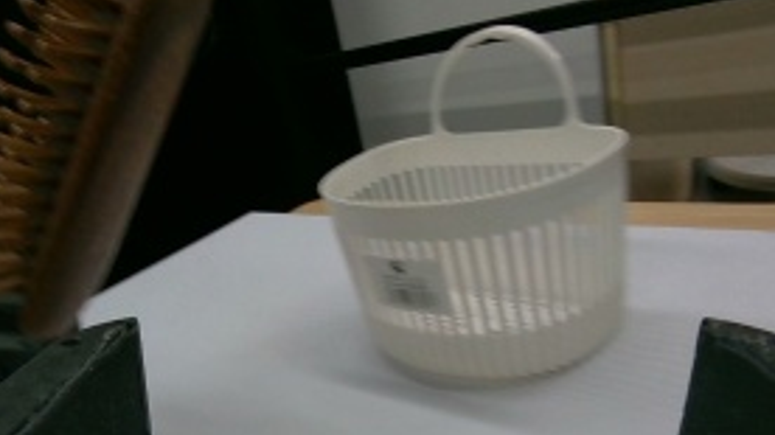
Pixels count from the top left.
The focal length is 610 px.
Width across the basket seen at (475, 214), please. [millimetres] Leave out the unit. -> 160
